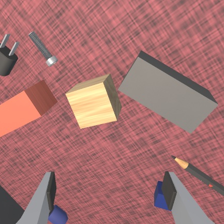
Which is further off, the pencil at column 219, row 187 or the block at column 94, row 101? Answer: The pencil.
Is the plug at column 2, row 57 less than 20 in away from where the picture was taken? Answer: Yes.
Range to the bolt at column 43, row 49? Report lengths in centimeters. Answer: 21.1 cm.
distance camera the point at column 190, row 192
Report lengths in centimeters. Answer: 26.1 cm.
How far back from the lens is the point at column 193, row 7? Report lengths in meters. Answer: 0.182 m.
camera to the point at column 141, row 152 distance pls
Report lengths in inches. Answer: 9.9 in.
